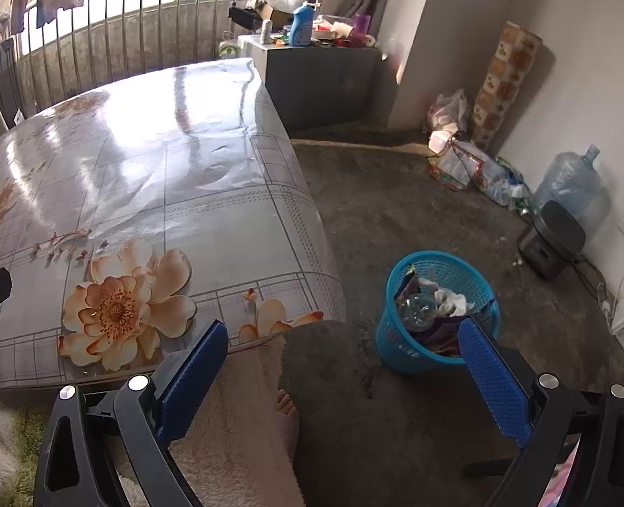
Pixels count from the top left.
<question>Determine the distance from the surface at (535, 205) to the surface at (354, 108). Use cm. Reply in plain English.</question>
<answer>The 3D distance between the surface at (535, 205) and the surface at (354, 108) comes to 99.9 cm.</answer>
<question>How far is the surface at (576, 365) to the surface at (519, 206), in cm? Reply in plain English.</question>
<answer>In the real scene, the surface at (576, 365) and the surface at (519, 206) are separated by 75.1 cm, point to point.</answer>
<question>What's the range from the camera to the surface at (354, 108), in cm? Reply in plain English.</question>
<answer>The range from the camera to the surface at (354, 108) is 127.9 cm.</answer>
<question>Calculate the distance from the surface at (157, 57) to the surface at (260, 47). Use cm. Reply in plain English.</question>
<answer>The segment joining the surface at (157, 57) and the surface at (260, 47) has a length of 146.9 cm.</answer>
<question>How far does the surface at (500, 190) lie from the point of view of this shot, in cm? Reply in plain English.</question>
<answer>The distance from the camera to the surface at (500, 190) is 104.7 cm.</answer>
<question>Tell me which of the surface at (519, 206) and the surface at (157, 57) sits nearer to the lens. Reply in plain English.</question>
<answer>Looking at the surface at (519, 206) and the surface at (157, 57), the camera sits closer to the surface at (519, 206).</answer>
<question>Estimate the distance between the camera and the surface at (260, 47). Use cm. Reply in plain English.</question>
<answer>The camera sees the surface at (260, 47) at a depth of 87.8 cm.</answer>
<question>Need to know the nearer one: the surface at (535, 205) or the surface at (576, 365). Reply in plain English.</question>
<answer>In this photo, of the surface at (535, 205) and the surface at (576, 365), the one closer to the camera is the surface at (576, 365).</answer>
